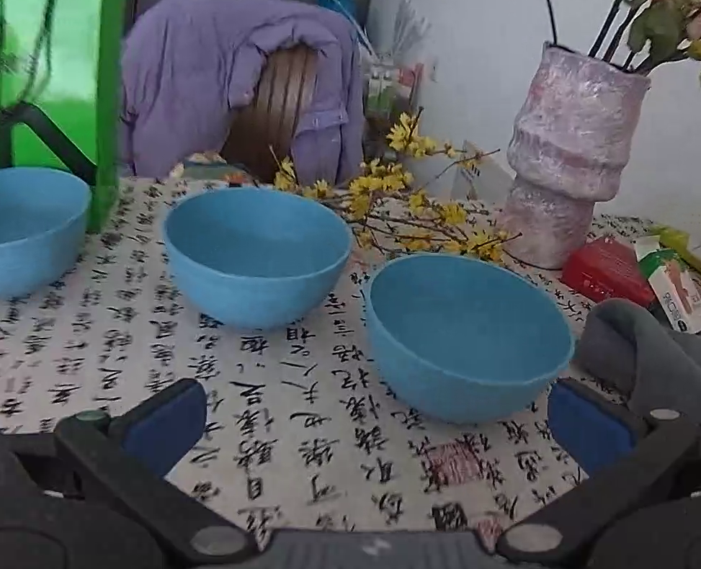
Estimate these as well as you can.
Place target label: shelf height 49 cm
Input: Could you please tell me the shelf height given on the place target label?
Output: The label gives a shelf height of 49 cm.
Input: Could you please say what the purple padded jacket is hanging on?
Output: On a wooden chair
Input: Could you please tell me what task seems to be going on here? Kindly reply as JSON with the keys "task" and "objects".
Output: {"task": "handling or stacking bowls with a gripper", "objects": ["blue bowls"]}
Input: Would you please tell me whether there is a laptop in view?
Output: No, there is no laptop in view.
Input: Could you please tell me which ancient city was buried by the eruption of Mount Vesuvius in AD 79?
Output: The Roman city of Pompeii was buried by the eruption of Mount Vesuvius in AD 79.
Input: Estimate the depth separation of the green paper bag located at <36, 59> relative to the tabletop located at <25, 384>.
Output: 7.1 centimeters
